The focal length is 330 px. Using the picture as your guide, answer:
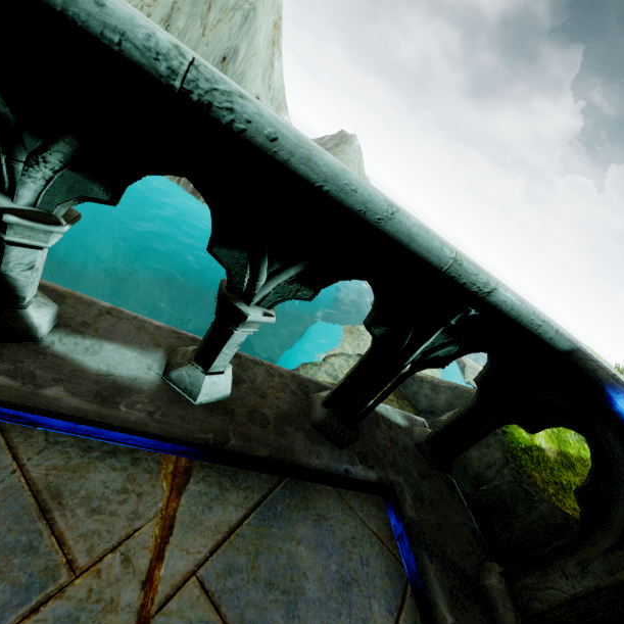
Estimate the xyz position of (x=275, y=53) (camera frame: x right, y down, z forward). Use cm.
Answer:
(-248, -1745, 2204)

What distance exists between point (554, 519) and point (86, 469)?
2.65 metres

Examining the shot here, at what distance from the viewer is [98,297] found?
1684 centimetres

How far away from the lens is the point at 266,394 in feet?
6.49

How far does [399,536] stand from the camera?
73.7 inches

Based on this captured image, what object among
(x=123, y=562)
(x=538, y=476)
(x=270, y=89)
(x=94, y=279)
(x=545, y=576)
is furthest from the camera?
(x=270, y=89)

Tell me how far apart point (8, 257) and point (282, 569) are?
1657 mm

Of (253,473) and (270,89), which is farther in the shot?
(270,89)

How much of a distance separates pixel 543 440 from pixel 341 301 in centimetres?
3182

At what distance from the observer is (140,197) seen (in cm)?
1886

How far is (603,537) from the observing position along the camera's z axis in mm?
1531

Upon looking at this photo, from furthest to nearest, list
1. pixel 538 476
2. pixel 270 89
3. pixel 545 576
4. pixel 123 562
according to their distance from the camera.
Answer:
pixel 270 89 → pixel 538 476 → pixel 545 576 → pixel 123 562

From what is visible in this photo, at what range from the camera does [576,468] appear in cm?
246

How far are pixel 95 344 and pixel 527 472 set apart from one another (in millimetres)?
2788

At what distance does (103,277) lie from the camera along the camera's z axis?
653 inches

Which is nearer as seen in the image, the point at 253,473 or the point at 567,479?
the point at 253,473

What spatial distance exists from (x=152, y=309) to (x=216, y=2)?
1674 centimetres

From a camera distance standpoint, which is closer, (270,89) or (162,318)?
(162,318)

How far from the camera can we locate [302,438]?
188cm

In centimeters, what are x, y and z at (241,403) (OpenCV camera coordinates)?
(-39, 51, 181)

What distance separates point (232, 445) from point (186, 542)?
0.41 m

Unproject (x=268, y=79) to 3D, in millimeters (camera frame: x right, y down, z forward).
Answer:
(-3006, -15959, 22380)

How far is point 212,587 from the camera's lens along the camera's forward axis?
1.23 meters
